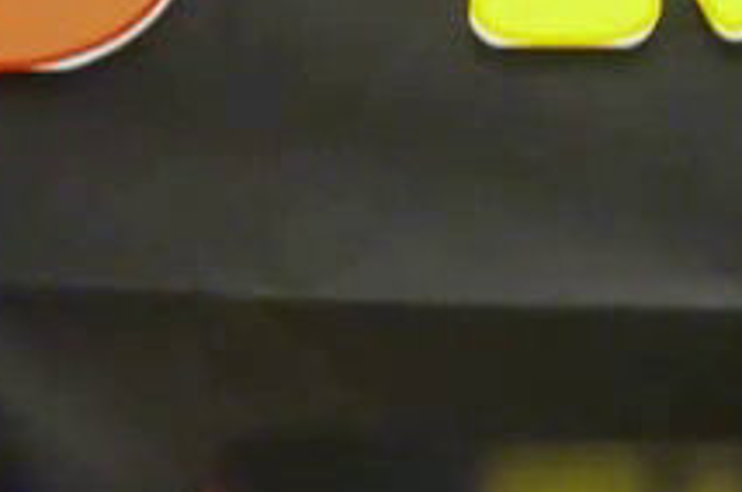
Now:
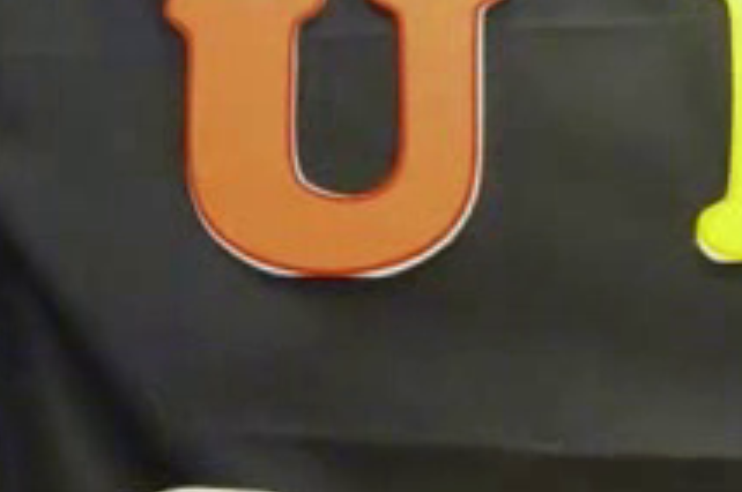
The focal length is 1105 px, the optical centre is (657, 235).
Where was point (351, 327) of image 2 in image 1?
[30, 138]
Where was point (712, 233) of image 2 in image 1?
[490, 10]
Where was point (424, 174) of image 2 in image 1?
out of view
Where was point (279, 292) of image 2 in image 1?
out of view
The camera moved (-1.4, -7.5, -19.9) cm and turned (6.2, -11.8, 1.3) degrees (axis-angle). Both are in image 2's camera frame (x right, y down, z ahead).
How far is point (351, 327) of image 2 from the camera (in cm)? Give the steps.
Match in image 1: (30, 138)
Lens distortion: too large to triangulate
Depth by eye: about 88.6 cm
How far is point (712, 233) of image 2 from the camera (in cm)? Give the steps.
Match in image 1: (490, 10)
Lens distortion: too large to triangulate
Depth by eye: about 84.9 cm
